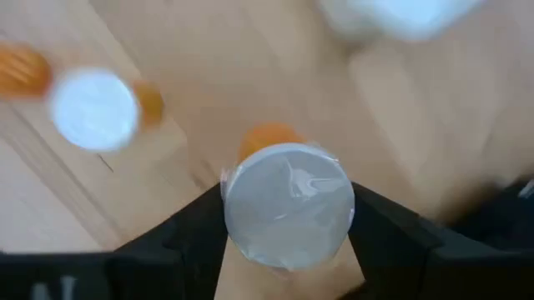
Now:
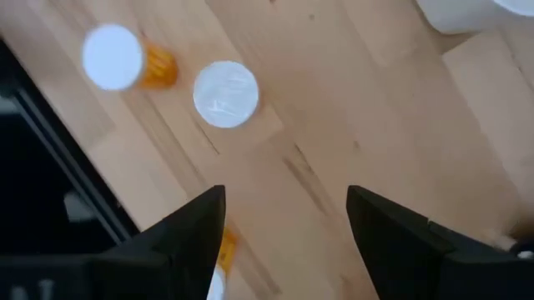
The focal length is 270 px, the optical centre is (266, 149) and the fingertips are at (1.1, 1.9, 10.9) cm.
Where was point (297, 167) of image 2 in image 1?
[206, 183]
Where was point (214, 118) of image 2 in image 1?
[81, 140]
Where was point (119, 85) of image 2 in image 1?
out of view
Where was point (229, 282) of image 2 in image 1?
out of view
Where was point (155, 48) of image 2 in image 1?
[20, 51]
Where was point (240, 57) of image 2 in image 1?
[132, 63]
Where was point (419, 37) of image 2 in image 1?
[325, 45]
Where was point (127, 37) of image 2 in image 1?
out of view
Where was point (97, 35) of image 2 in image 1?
out of view
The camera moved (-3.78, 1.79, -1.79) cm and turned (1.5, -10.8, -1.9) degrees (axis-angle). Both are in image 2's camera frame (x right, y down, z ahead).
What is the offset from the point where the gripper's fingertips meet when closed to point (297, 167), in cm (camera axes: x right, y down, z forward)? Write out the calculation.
In image 1: (206, 183)
Lens distortion: small
With the camera's turn undone = (206, 183) rotated by (-1.5, 10.8, 1.9) degrees = (257, 188)
Shift in x = 257 - 297 = -40 px
Pixels from centre = 257 - 266 = -9 px
Depth = (focal length × move right - pixels from centre × move ahead) / shift = (270 × (-3.78) - (-9) × (-1.79)) / (-40) = (-1020.6 - 16.11) / (-40) = -1036.71 / (-40) = 25.9 cm
Right of the camera = (x - centre x) × depth / focal length = (297 - 266) × 25.9 / 270 = 3.0 cm
Down from the camera = (y - centre y) × depth / focal length = (167 - 149) × 25.9 / 270 = 1.7 cm
From the fingertips = (right, down, depth) - fingertips = (3.0, 1.7, 25.9) - (1.1, 1.9, 10.9) = (1.9, -0.2, 15.0) cm
Between the fingers? no
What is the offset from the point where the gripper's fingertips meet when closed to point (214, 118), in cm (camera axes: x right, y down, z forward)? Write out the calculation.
In image 1: (81, 140)
Lens distortion: small
With the camera's turn undone = (81, 140) rotated by (-1.5, 10.8, 1.9) degrees = (148, 143)
Shift in x = 148 - 214 = -66 px
Pixels from centre = 148 - 266 = -118 px
Depth = (focal length × move right - pixels from centre × move ahead) / shift = (270 × (-3.78) - (-118) × (-1.79)) / (-66) = (-1020.6 - 211.22) / (-66) = -1231.82 / (-66) = 18.7 cm
Right of the camera = (x - centre x) × depth / focal length = (214 - 266) × 18.7 / 270 = -3.6 cm
Down from the camera = (y - centre y) × depth / focal length = (118 - 149) × 18.7 / 270 = -2.1 cm
From the fingertips = (right, down, depth) - fingertips = (-3.6, -2.1, 18.7) - (1.1, 1.9, 10.9) = (-4.7, -4.0, 7.8) cm
Between the fingers? no
